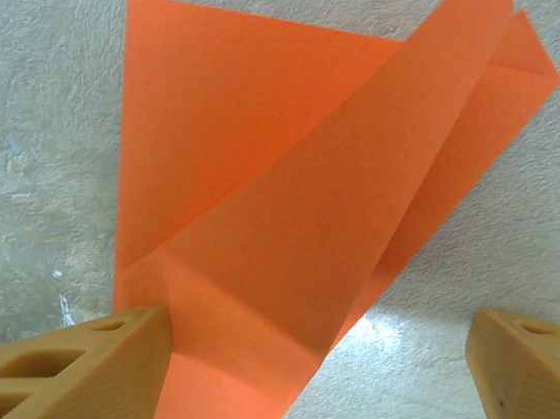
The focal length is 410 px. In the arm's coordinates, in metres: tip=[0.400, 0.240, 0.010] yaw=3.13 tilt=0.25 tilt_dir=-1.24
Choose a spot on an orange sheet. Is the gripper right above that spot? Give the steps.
Orange sheet: pixel (297, 156)
Spot straight below the gripper: (322, 325)
Offset right in the image ≈ -0.003 m
Offset up in the image ≈ 0.041 m
Image right, in the arm's axes = (cos(yaw), sin(yaw)) = (cos(3.13), sin(3.13)) = (-1.000, 0.012)
Image up, in the arm's axes = (-sin(yaw), cos(yaw)) = (-0.012, -1.000)
Move = offset right × image right + offset up × image up = -0.003 × (-1.000, 0.012) + 0.041 × (-0.012, -1.000) = (0.003, -0.041) m
Goal = tip + move = (0.400, 0.240) + (0.003, -0.041) = (0.403, 0.199) m
Length of the move = √(0.003² + (-0.041)²) = 0.041 m
Lined up (within 0.02 m)? 0.041 ≥ 0.02, so no
